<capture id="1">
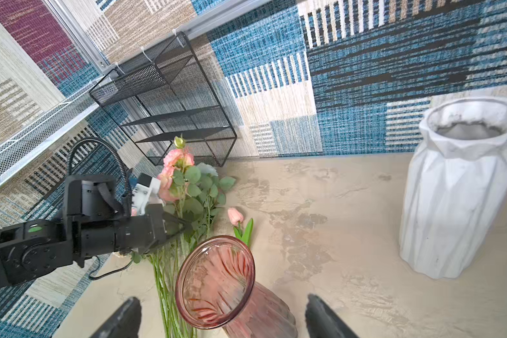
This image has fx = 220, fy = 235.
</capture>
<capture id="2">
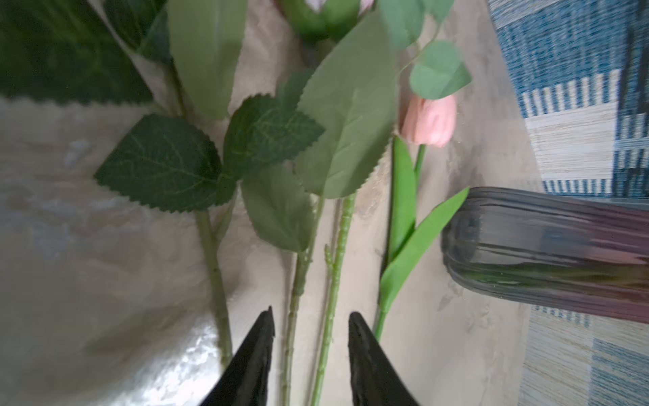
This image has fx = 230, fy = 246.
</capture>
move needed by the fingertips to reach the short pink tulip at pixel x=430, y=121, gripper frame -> Right by 78 mm, up by 62 mm and forward by 95 mm
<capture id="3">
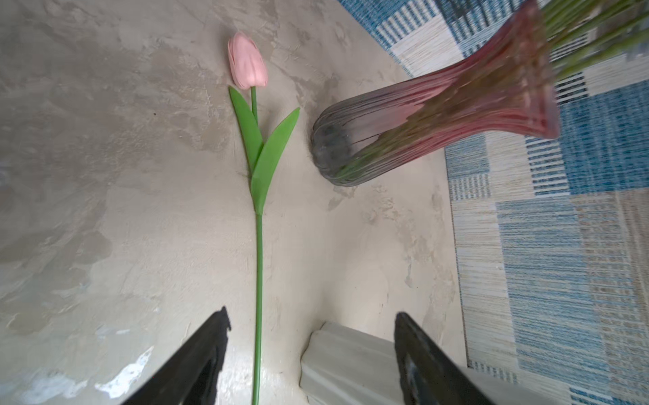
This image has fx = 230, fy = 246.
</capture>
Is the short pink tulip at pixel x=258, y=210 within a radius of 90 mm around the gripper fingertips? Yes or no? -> No
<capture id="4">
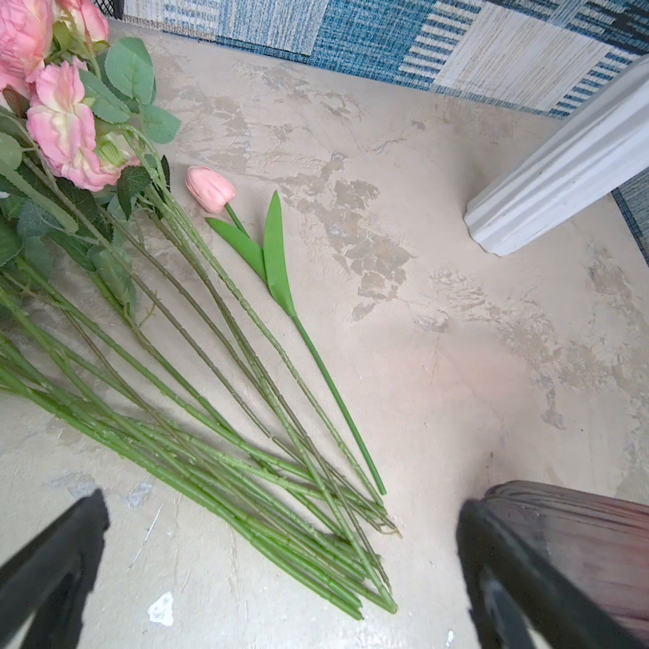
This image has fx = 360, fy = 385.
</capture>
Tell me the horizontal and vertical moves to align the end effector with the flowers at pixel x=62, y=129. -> Left by 144 mm and up by 82 mm
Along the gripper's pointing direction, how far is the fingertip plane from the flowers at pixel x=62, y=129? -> 199 mm
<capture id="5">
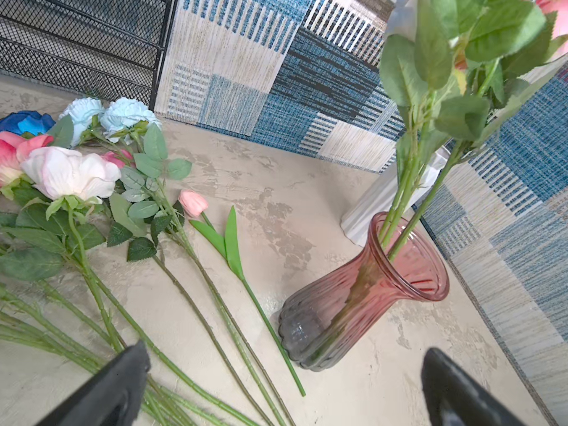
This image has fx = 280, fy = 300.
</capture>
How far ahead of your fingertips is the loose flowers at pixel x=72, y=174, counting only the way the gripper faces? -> 229 mm
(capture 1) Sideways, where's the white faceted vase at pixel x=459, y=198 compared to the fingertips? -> Right by 239 mm
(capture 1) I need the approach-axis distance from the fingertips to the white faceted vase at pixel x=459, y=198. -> 133 mm
